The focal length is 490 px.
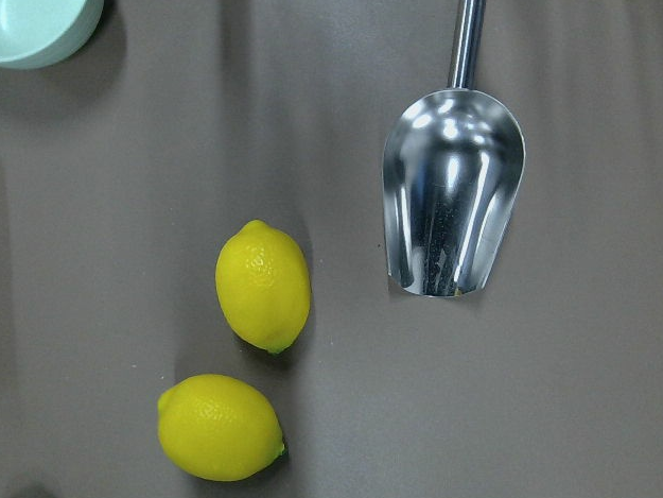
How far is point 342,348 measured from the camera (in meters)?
0.378

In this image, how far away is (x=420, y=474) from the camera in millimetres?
371

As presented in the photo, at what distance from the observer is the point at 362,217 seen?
38.2cm

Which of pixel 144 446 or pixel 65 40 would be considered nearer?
pixel 65 40

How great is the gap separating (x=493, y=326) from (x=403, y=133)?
160mm

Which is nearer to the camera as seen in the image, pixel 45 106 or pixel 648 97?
pixel 648 97

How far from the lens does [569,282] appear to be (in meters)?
0.370

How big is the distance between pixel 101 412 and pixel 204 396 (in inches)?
4.50

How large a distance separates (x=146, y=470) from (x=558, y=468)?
1.032 ft

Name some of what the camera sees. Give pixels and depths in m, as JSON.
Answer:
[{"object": "steel scoop", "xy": [451, 193], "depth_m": 0.345}]

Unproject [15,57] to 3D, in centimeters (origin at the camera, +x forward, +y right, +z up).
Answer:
(34.3, -22.1, 13.4)

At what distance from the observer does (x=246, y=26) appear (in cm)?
39.2

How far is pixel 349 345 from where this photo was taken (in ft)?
1.238

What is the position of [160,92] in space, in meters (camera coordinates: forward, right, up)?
(0.394, -0.137, 0.125)

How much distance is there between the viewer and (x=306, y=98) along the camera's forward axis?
38.7cm

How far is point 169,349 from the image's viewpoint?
1.265 ft

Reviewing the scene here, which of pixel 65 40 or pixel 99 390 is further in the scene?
pixel 99 390

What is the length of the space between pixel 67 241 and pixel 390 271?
25.8 centimetres
